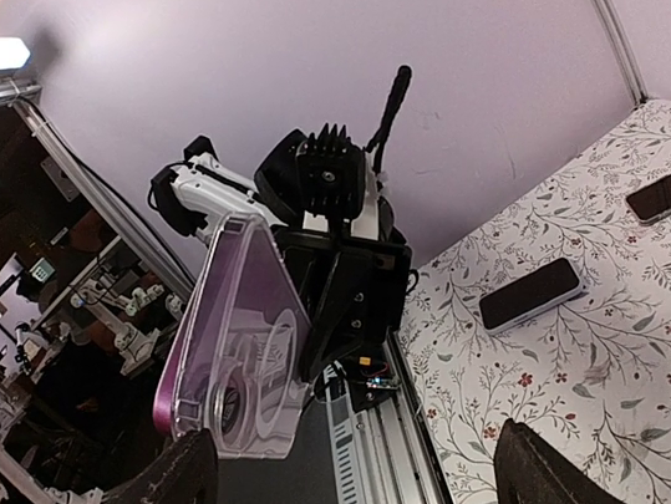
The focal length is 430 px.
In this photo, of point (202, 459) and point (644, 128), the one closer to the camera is point (202, 459).
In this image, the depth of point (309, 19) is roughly 25.0 inches.
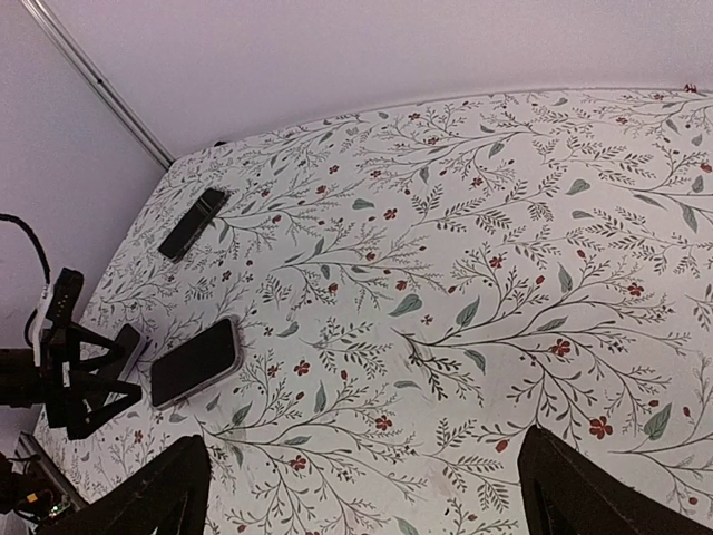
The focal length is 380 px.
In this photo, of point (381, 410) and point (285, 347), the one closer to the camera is point (381, 410).
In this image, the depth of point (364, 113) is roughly 23.3 inches.
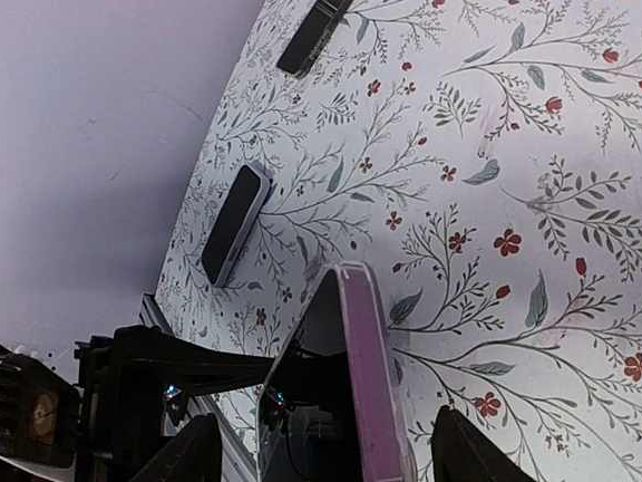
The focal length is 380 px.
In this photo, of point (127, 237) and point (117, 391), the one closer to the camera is point (117, 391).
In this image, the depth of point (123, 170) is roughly 24.7 inches.
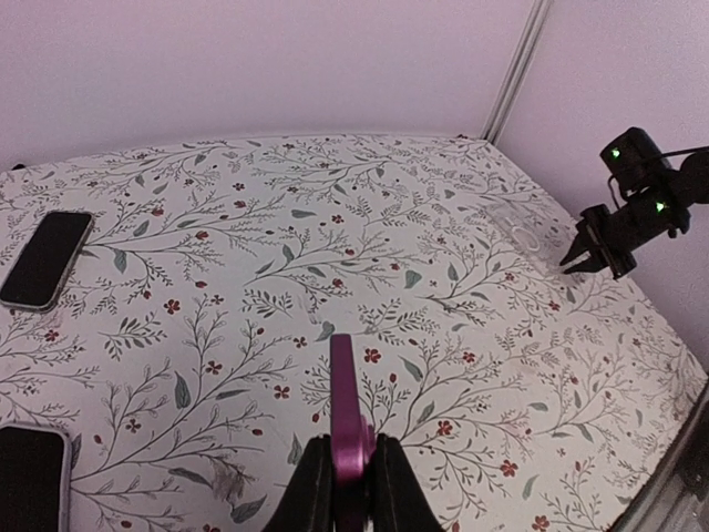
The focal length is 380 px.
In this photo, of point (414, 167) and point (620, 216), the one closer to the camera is point (620, 216).
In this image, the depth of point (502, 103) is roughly 31.3 inches.
